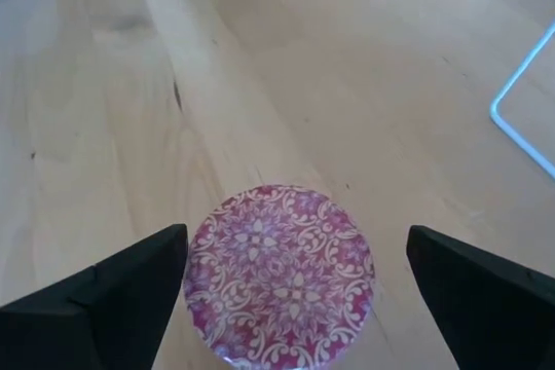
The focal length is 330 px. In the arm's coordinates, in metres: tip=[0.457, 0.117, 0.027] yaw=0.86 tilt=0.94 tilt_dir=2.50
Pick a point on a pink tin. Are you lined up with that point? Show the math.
Pink tin: pixel (280, 272)
Where the gripper would land, going straight down: (302, 241)
Gap right in the picture ≈ -0.008 m
Gap up in the picture ≈ -0.011 m
Picture right, in the arm's axes = (cos(yaw), sin(yaw)) = (cos(0.86), sin(0.86)) = (0.652, 0.758)
Picture up, in the arm's axes = (-sin(yaw), cos(yaw)) = (-0.758, 0.652)
Move = gap right * picture right + gap up * picture up = -0.008 * (0.652, 0.758) + (-0.011) * (-0.758, 0.652) = (0.003, -0.013) m
New position = tip + move = (0.457, 0.117) + (0.003, -0.013) = (0.460, 0.104) m
Distance to move = sqrt(0.003^2 + (-0.013)^2) = 0.013 m
Lined up (within 0.02 m)? 0.013 < 0.02, so yes
